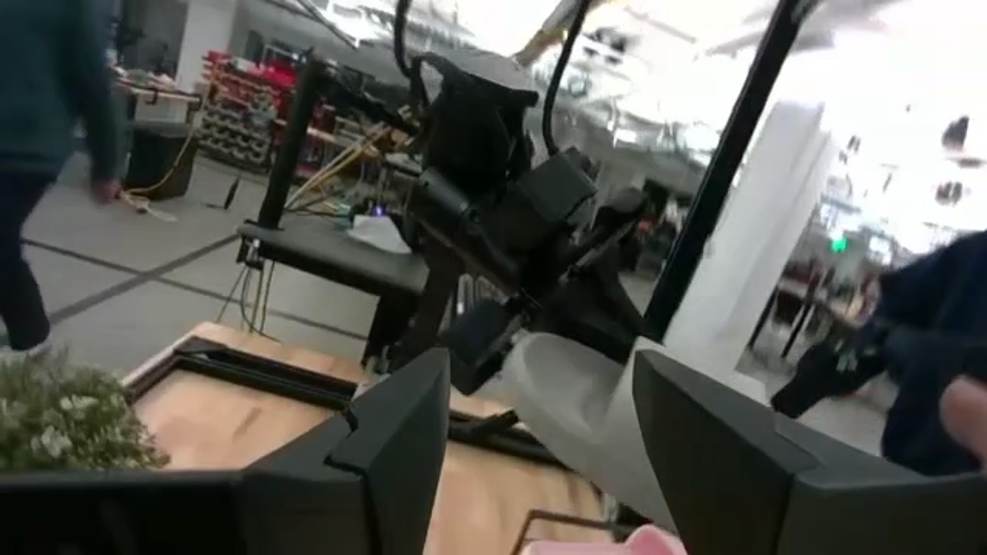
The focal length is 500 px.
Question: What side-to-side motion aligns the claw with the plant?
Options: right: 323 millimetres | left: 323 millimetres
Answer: left: 323 millimetres

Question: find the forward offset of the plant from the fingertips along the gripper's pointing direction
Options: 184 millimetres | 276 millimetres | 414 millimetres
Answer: 184 millimetres

